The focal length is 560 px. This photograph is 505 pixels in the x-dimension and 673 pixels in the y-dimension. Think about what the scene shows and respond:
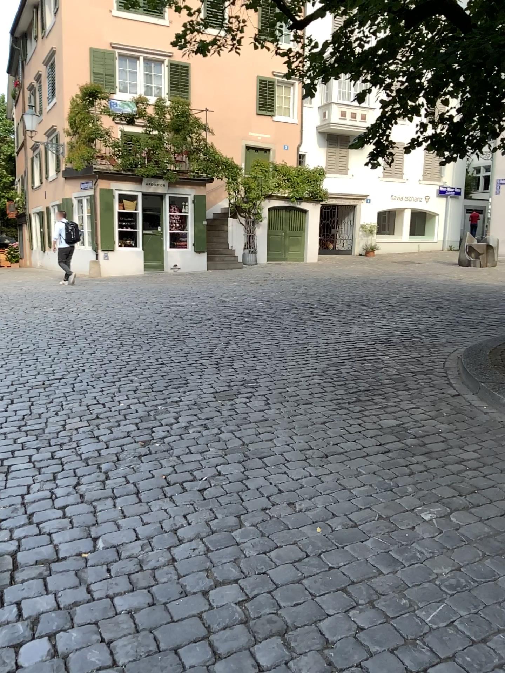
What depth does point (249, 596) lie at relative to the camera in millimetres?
2201

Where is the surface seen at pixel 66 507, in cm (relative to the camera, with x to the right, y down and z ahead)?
(-98, 90, 291)

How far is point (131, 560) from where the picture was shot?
245cm

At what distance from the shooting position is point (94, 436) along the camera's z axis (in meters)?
3.87

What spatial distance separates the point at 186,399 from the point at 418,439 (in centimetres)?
187

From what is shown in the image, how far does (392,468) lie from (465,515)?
618 millimetres

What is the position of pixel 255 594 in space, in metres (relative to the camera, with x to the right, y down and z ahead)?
(0.01, 1.03, 2.21)

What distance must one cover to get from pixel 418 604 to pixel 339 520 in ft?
2.13

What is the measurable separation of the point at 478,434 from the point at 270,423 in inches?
57.5

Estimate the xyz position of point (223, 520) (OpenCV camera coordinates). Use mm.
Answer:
(-148, 919, 2758)

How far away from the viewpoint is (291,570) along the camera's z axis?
2357mm

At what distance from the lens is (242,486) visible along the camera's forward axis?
312cm

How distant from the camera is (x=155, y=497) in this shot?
9.88 feet

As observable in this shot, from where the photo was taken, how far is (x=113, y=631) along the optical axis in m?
2.02

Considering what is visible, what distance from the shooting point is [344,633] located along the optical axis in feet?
6.54

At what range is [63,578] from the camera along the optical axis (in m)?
2.33
